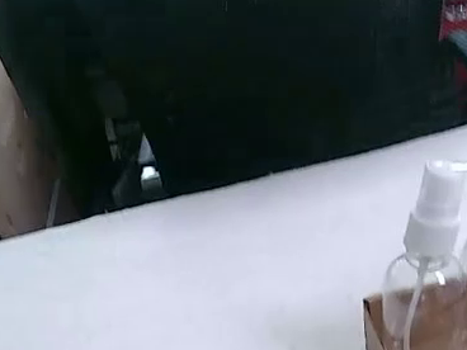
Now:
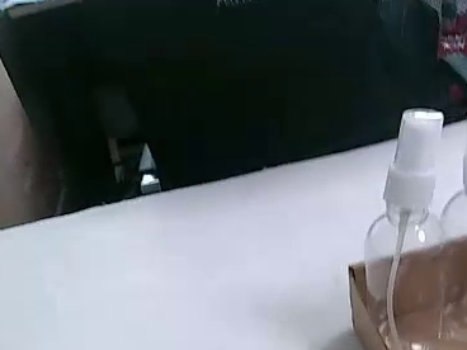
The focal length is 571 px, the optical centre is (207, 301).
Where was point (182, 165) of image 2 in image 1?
[182, 159]
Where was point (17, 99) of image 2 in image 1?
[7, 79]
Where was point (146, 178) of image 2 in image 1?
[146, 171]
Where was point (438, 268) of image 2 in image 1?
[456, 305]
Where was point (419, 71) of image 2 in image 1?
[426, 61]
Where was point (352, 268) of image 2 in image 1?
[367, 301]
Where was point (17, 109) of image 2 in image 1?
[8, 89]
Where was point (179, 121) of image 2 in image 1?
[179, 115]
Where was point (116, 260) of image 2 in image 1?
[121, 274]
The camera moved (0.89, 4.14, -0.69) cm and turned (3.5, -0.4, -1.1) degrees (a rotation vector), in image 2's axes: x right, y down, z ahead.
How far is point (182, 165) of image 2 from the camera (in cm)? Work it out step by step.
Match in image 1: (182, 159)
Lens distortion: small
Without the rotation = (182, 159) rotated by (-3.5, 0.4, 1.1) degrees = (189, 195)
Parallax in y = 195 − 165 = 30 px
Pixels from centre = 195 − 301 = -106 px
Depth = (focal length × move down − pixels from centre × move ahead) ÷ parallax = (571 × 4.14 − (-106) × (-0.69)) ÷ 30 = (2363.94 − 73.14) ÷ 30 = 2290.8 ÷ 30 = 76.4 cm
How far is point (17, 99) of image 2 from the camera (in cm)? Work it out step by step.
Match in image 1: (7, 79)
Lens distortion: small
Without the rotation = (7, 79) rotated by (-3.5, 0.4, 1.1) degrees = (20, 115)
Parallax in y = 115 − 99 = 16 px
Pixels from centre = 115 − 301 = -186 px
Depth = (focal length × move down − pixels from centre × move ahead) ÷ parallax = (571 × 4.14 − (-186) × (-0.69)) ÷ 16 = (2363.94 − 128.34) ÷ 16 = 2235.6 ÷ 16 = 139.7 cm
